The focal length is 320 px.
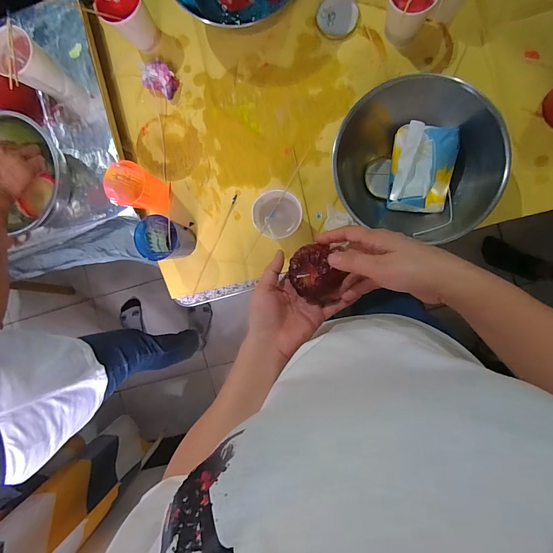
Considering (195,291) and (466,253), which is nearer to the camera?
(195,291)

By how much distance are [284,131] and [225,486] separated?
52.1cm

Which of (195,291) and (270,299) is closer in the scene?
(270,299)

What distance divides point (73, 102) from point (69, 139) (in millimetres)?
64

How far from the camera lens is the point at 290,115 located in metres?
0.549

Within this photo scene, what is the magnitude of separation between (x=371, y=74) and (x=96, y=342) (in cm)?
84.6

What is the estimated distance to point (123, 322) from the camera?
1.323 m

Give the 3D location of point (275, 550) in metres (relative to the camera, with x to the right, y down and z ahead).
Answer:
(0.000, 0.133, 0.159)

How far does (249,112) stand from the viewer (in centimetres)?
56.3

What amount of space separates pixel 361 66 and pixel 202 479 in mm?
607

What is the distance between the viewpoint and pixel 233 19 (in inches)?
19.71

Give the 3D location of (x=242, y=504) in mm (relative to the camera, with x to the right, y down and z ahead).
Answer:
(-19, 125, 180)

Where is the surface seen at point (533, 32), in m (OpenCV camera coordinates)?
(0.396, -0.376, 0.478)

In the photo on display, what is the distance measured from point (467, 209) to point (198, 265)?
0.448m

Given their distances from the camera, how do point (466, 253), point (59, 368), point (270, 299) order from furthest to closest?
point (466, 253), point (59, 368), point (270, 299)

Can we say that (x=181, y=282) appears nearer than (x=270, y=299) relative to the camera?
No

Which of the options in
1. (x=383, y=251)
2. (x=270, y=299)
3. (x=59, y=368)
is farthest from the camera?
(x=59, y=368)

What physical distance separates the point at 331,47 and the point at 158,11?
1.023ft

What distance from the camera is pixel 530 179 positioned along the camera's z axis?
0.502 metres

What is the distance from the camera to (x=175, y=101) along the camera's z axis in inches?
22.76

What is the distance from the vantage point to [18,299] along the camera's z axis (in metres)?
1.372

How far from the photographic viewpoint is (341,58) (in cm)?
53.4

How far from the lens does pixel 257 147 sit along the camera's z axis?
0.565 meters
